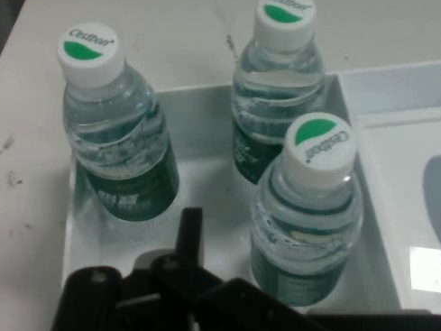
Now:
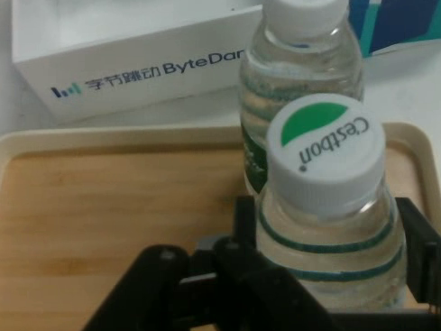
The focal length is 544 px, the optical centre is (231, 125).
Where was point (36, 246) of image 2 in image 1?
out of view
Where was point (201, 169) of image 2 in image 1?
out of view
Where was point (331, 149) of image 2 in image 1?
moved
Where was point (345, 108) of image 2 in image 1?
moved
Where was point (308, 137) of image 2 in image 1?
moved
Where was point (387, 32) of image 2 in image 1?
out of view
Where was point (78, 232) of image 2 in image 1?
out of view
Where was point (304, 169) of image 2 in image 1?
moved
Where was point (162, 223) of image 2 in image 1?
out of view
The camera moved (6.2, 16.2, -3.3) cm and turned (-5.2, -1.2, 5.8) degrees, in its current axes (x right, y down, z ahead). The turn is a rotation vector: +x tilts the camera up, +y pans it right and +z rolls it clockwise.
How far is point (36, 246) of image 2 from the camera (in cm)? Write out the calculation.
Match in image 1: out of view, so can't triangulate
Depth by eye ≈ 36.1 cm
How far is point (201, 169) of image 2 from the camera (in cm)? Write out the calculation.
Match in image 1: out of view, so can't triangulate
Depth by eye ≈ 37.2 cm
